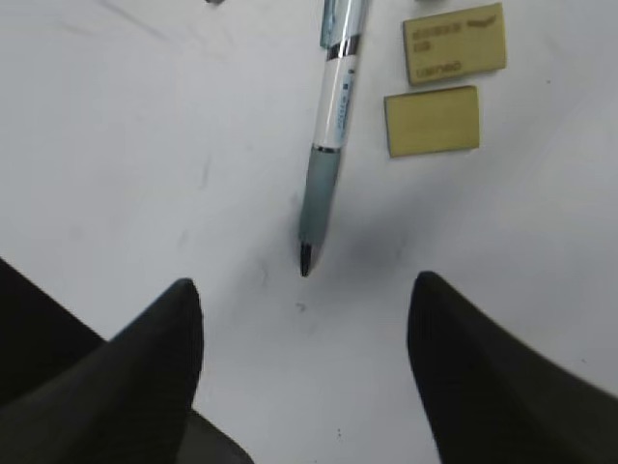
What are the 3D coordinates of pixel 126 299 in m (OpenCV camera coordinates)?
(-0.079, 0.036, 0.205)

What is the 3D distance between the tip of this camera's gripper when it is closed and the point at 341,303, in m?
0.07

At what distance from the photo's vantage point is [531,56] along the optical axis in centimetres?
15.8

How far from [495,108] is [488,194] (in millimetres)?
31

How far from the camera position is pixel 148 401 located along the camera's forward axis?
83mm

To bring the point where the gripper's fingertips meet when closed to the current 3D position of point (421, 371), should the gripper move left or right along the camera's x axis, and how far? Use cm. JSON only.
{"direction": "right", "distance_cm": 2.7}

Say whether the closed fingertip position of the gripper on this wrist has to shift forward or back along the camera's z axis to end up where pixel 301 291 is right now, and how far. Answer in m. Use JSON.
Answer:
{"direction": "forward", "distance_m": 0.073}

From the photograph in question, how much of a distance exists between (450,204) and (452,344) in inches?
3.64

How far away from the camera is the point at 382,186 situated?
0.18 meters

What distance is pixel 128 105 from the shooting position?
177 millimetres

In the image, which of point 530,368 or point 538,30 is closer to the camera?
point 530,368

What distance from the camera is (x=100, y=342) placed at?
0.22 meters

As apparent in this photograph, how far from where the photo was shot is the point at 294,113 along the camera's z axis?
0.562ft

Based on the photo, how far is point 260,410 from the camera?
0.712 ft

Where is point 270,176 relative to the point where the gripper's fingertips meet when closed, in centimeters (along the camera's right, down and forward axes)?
(-1.4, -4.0, 5.8)

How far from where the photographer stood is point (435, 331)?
0.10 metres

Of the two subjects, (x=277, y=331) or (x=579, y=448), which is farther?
(x=277, y=331)

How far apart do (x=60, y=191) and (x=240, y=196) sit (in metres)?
0.07

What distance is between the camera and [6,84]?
18.0 centimetres

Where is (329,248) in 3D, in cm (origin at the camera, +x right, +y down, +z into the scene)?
(0.8, 1.3, 18.7)

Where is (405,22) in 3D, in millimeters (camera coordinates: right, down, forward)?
(30, -61, 151)

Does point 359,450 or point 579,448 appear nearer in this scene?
point 579,448

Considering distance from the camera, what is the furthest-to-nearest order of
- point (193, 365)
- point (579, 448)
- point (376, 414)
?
point (376, 414)
point (193, 365)
point (579, 448)

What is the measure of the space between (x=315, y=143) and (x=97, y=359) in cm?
10.6

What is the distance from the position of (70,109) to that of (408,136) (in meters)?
0.13

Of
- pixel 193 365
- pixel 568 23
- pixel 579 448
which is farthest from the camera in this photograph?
pixel 568 23

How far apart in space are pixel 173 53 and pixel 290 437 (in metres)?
0.17
